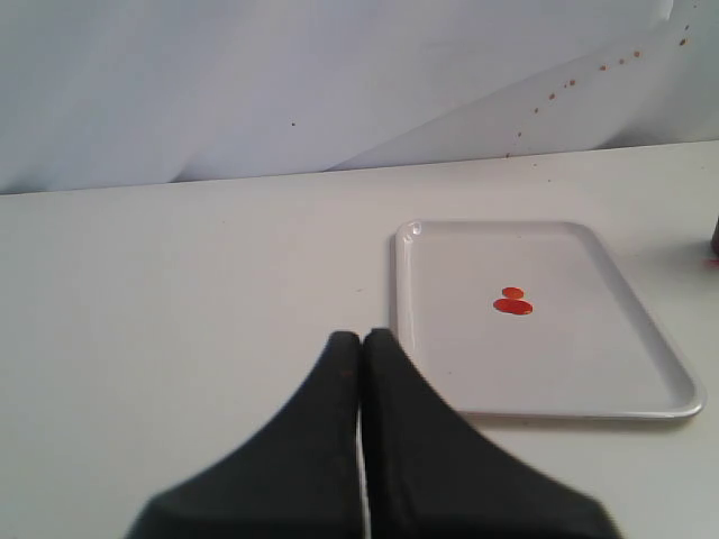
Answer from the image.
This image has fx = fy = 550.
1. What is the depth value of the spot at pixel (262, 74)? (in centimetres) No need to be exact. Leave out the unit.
63
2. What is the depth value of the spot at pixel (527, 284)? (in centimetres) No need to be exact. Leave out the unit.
48
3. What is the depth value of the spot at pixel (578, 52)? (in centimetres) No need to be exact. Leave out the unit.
67
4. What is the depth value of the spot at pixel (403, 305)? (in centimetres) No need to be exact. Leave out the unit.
46
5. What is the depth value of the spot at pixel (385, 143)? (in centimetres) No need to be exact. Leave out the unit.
70
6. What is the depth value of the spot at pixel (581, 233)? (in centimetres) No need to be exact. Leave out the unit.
55
